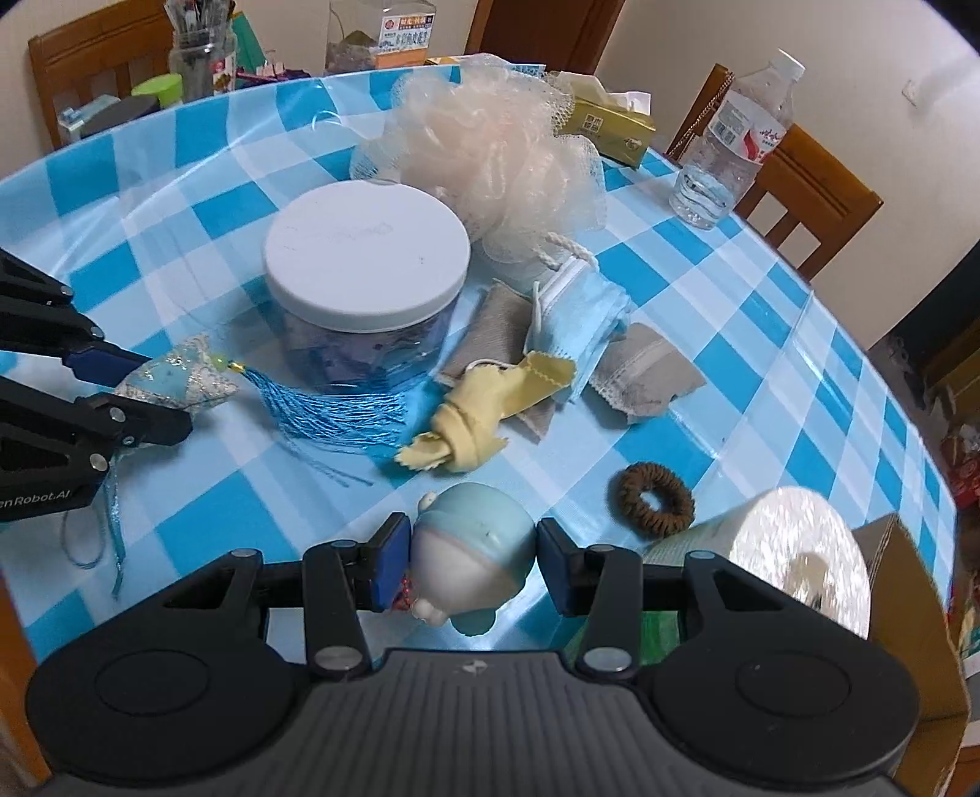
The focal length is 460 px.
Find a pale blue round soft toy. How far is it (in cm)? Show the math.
Location: (472, 546)
Edge pixels: (411, 544), (529, 572)
Apparent size = √((529 − 411)² + (572 − 544)²) = 121 px
Physical size ≈ 3.7 cm
Distance = focal length × physical size / apparent size = 460 × 3.7 / 121 = 14.1 cm
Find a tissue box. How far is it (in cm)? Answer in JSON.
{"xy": [607, 123], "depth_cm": 40.1}
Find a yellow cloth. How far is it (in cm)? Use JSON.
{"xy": [484, 411], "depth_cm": 21.7}
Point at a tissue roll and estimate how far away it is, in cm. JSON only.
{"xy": [797, 552], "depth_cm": 13.4}
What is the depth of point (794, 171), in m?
0.575
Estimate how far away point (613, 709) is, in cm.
4.6
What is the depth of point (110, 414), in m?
0.122
